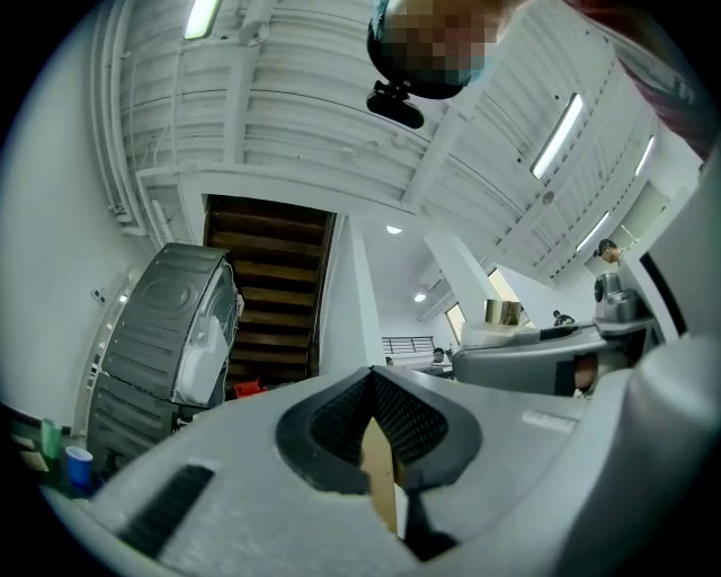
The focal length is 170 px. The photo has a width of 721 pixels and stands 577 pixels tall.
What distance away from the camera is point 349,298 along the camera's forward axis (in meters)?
1.081

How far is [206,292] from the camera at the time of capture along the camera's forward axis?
653 mm

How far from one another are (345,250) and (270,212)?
0.924 metres

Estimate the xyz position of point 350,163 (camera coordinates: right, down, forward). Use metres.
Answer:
(-0.135, -1.102, 1.348)

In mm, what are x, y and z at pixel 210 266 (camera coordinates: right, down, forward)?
(-796, -98, 691)

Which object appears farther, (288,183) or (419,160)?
(419,160)

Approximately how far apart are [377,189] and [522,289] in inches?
217.91

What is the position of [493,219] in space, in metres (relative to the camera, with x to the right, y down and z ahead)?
(1.733, -0.901, 1.906)

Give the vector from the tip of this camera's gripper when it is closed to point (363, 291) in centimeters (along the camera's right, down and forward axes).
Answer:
(-2.2, -2.3, 80.3)

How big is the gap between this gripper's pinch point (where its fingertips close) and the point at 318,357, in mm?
2309

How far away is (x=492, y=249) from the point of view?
2.093m

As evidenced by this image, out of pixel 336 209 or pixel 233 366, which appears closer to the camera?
pixel 336 209

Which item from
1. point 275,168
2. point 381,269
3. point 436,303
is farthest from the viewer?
point 436,303

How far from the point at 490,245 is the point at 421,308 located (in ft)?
14.172

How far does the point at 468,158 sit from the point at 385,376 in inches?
80.66

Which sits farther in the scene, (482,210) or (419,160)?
(482,210)

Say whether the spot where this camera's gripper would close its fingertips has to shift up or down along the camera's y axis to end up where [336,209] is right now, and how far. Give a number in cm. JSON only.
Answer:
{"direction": "up", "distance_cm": 79.1}

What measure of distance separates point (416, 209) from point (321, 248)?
40.18 inches

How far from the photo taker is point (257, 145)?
3.530 feet

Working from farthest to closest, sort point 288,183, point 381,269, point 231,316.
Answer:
point 381,269 → point 288,183 → point 231,316

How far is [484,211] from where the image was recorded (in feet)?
5.956

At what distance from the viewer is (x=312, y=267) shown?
184.2 centimetres

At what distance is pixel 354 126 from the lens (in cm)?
108.7

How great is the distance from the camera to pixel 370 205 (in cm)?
148.4

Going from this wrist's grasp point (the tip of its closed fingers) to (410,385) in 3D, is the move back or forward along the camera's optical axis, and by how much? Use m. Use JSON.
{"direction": "back", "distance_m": 0.031}

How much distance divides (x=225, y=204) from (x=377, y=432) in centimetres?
216.3

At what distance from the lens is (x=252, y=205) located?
4.876ft
